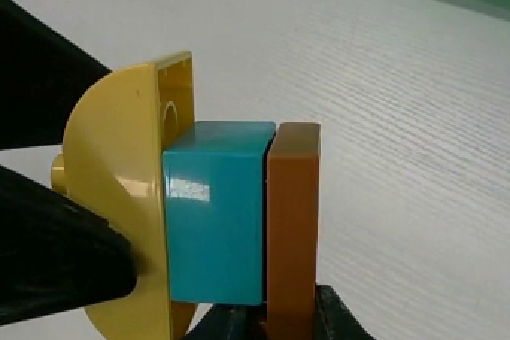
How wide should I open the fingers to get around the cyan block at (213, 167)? 1.9 cm
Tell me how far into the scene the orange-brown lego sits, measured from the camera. 10.7 cm
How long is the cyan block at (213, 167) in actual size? 3.8 cm
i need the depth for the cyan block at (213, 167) 10.8 cm
